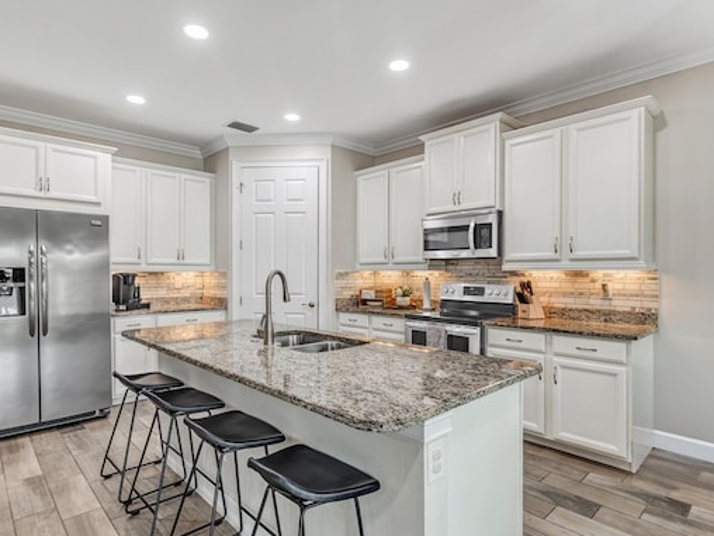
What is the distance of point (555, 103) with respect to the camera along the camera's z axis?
3.71 meters

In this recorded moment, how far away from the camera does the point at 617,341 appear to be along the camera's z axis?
2.85 metres

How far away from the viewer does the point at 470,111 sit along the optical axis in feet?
13.4

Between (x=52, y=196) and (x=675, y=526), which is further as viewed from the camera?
(x=52, y=196)

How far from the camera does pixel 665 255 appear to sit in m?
3.20

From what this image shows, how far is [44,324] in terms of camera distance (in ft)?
11.3

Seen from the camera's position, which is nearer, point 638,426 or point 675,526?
point 675,526

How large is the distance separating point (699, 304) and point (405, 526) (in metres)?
2.75

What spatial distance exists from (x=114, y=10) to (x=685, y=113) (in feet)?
12.1

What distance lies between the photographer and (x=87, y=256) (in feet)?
12.1

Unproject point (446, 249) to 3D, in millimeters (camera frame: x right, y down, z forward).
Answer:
(799, -165, 4037)

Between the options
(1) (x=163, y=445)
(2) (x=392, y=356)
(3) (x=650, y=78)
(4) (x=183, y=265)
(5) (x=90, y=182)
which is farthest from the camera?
(4) (x=183, y=265)

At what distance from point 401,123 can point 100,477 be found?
3.82 meters

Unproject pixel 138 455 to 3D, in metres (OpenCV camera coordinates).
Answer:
(-1.52, 1.30, 3.06)

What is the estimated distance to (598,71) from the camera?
3275 mm

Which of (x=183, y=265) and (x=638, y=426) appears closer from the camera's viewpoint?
(x=638, y=426)

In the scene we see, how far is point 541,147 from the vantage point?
3.45 meters

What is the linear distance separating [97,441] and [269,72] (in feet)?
9.96

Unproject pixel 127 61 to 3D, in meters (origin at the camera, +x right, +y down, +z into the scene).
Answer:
(-1.58, -1.42, 3.02)

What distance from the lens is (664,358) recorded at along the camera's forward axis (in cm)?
322

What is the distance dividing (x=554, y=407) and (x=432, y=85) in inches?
100

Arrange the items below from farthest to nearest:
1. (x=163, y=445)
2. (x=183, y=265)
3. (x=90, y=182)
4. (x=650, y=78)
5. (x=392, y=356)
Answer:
(x=183, y=265) → (x=90, y=182) → (x=650, y=78) → (x=163, y=445) → (x=392, y=356)

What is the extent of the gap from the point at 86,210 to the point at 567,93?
413 cm
